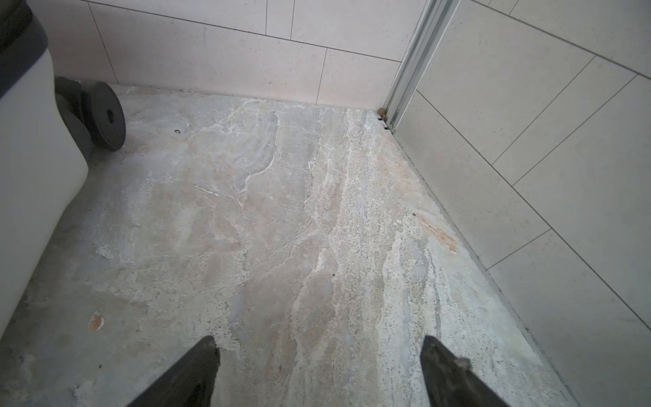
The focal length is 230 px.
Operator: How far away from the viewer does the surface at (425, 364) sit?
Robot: Depth: 8.8 cm.
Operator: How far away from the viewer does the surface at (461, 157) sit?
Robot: Depth: 33.9 cm.
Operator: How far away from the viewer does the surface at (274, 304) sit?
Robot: Depth: 18.1 cm.
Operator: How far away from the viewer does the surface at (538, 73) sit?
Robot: Depth: 25.0 cm.
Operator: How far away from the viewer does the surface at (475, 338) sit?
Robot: Depth: 20.0 cm.
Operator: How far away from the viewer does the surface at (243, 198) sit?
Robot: Depth: 23.8 cm.
